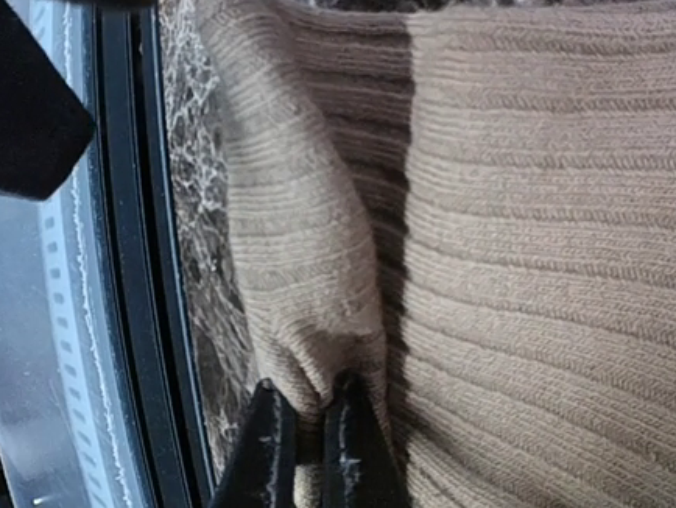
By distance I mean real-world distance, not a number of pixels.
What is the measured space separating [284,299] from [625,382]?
48 millimetres

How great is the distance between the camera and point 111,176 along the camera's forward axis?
16.5 cm

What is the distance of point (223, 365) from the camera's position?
0.426ft

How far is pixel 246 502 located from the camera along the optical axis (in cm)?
5.2

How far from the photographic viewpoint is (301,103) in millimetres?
74

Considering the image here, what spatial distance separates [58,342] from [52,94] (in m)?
0.192

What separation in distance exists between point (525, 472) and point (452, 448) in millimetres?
12

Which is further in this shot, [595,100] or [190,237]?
[190,237]

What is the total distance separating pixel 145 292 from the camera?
15.4cm

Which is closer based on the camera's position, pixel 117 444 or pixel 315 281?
pixel 315 281

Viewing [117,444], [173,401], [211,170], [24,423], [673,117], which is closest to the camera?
[673,117]

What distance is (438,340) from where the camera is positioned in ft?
0.244

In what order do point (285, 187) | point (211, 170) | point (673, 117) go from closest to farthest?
point (673, 117)
point (285, 187)
point (211, 170)

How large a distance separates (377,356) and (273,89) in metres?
0.043

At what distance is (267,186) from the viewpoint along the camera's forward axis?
0.076m

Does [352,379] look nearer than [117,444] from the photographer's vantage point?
Yes

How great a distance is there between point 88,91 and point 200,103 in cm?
7.8

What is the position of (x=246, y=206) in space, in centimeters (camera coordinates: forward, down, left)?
(7.9, -0.7, 1.4)

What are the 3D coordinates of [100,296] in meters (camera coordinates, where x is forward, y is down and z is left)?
(0.180, 0.016, 0.086)

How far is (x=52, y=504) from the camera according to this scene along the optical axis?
30.7 cm

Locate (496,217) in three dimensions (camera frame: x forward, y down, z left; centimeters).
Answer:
(6.6, -0.4, -2.0)

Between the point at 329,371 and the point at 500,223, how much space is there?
1.31 inches

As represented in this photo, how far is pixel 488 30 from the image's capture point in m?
0.063
